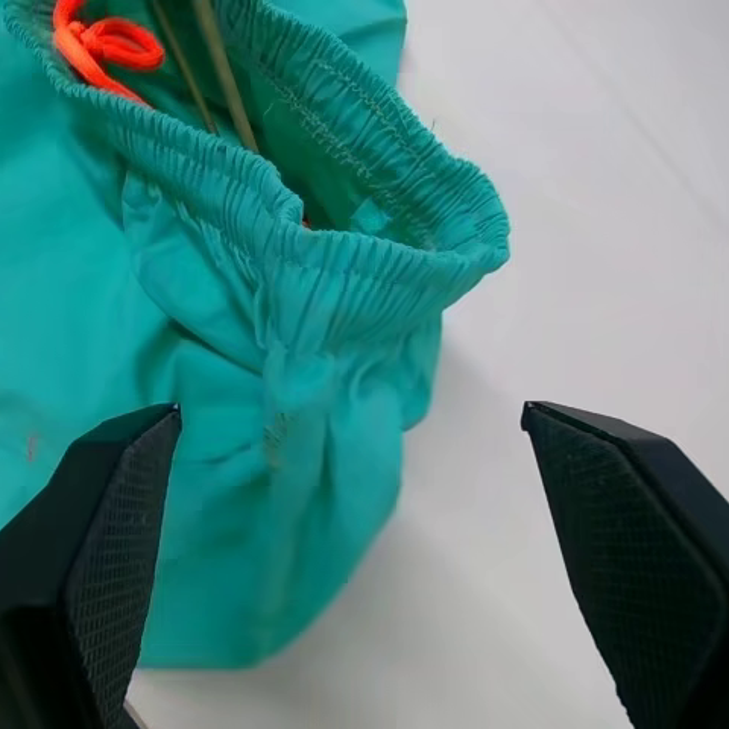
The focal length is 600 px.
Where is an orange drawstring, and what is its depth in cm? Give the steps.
Location: (119, 41)
Opposite edges: (53, 27), (150, 71)
Size in pixels = sqrt((150 - 53)**2 + (71 - 27)**2) = 107 px
Actual size ~ 3.1 cm
Depth = focal length * actual size / size in pixels = 600 * 3.1 / 107 = 17.4 cm
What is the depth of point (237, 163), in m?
0.130
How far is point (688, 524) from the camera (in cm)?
6.4
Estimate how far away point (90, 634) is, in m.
0.062
